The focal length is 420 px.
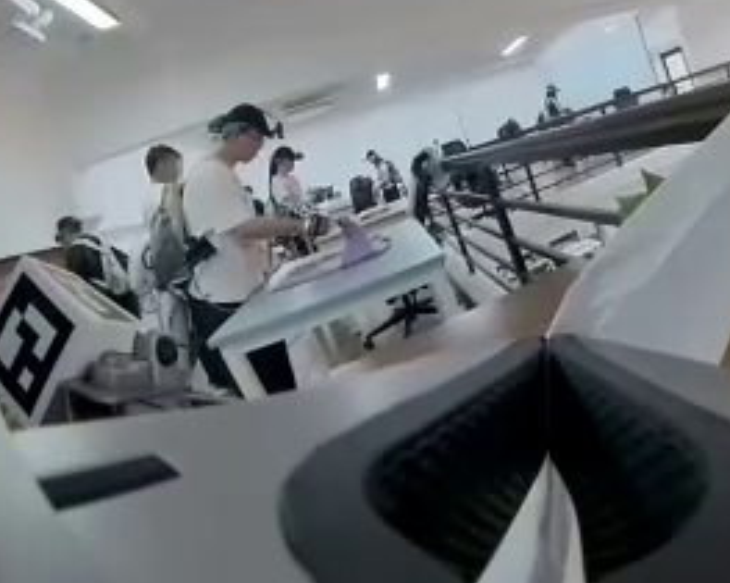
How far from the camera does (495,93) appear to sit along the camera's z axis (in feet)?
14.269

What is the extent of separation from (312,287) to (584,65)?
172.25 inches

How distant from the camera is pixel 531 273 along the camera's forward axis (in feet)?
5.692

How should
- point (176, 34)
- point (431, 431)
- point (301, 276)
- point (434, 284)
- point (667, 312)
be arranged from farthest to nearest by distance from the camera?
1. point (176, 34)
2. point (301, 276)
3. point (434, 284)
4. point (667, 312)
5. point (431, 431)

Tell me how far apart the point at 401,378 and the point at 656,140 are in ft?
2.114

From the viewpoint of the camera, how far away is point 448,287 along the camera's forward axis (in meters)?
1.403

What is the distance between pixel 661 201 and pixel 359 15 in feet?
14.661

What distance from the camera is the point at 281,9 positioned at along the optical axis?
3.763 m

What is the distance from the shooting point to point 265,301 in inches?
68.82

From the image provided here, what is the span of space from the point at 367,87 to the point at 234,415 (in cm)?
488.8

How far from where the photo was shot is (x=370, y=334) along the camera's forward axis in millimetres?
3119

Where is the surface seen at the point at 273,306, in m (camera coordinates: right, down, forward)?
(-0.313, 0.056, 1.591)

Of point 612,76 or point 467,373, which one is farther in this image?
point 612,76

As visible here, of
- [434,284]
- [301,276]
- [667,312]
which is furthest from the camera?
[301,276]

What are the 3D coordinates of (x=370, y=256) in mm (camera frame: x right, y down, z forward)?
(19, -135, 1769)

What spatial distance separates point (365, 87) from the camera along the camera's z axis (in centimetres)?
444.9

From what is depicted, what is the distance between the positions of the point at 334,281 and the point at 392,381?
1.527 m

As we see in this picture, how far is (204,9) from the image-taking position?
382.0 centimetres

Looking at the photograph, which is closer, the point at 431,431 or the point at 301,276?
the point at 431,431

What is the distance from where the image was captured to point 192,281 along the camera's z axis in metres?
2.106

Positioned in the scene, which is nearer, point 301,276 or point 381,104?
point 301,276

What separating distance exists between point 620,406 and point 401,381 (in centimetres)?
4.7

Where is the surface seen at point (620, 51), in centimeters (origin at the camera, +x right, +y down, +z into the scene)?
(293.5, -279.6, 380.0)
